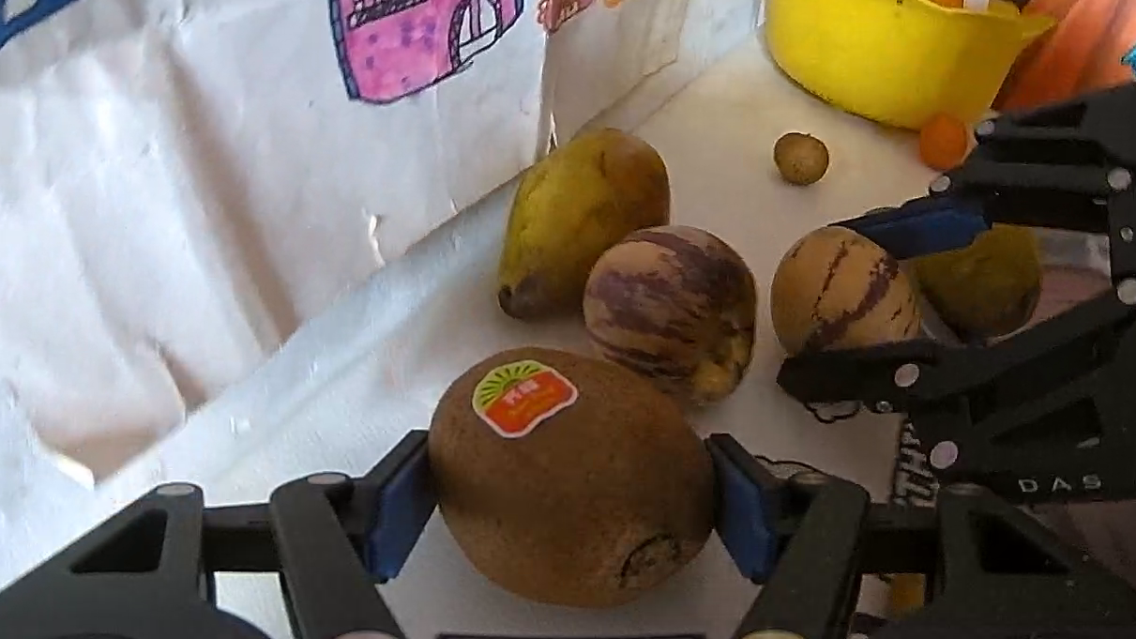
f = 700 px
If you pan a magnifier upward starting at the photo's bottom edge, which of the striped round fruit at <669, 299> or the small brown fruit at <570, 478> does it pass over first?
the small brown fruit
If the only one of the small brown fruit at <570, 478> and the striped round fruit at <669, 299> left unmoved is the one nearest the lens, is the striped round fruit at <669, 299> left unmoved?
no
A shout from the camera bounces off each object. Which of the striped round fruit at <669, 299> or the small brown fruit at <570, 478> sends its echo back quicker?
the small brown fruit
